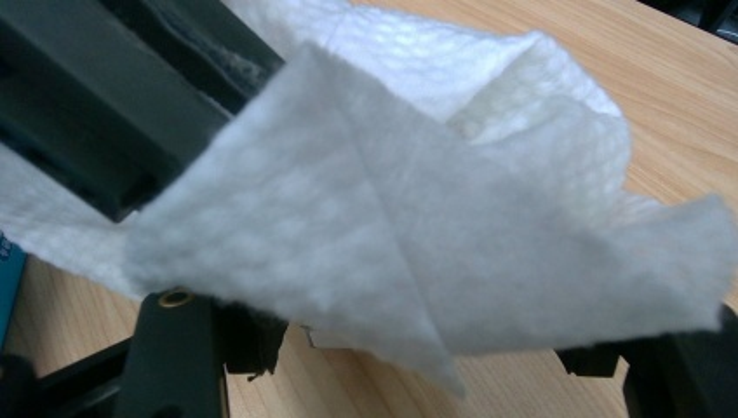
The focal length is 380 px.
in the picture how much farther away pixel 639,54 is than pixel 37,131
1. 23 cm 2. 11 cm
Answer: 1.
in the picture how much farther away pixel 46,370 is than pixel 267,23
1. 7 cm 2. 25 cm 3. 13 cm
Answer: 1.
in the picture how much farther away pixel 657,162 is than pixel 89,188
1. 11 cm 2. 17 cm
Answer: 2.
